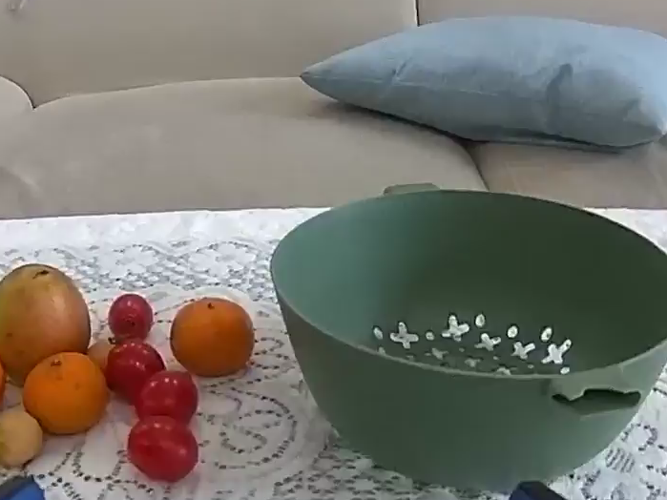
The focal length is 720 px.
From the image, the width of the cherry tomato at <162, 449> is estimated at 3.2 centimeters.
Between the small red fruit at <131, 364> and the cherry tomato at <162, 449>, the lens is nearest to the cherry tomato.
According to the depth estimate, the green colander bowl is 41.1 centimeters from the camera.
